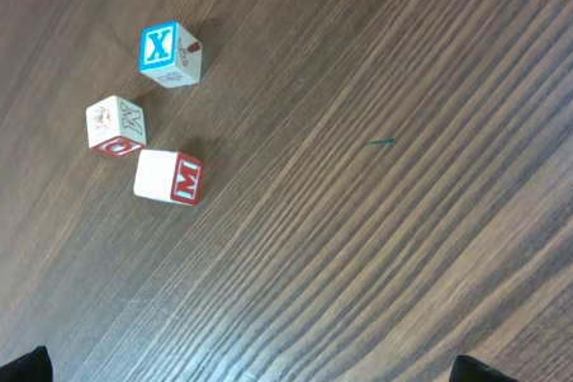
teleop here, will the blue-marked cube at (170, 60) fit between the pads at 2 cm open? No
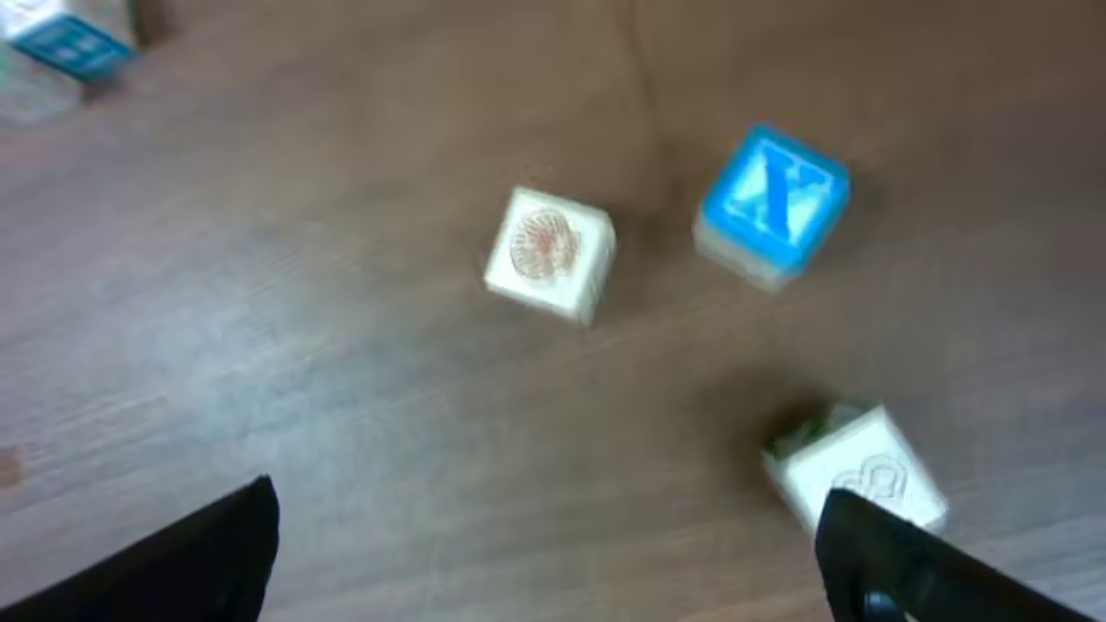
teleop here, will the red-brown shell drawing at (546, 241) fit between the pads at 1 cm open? No
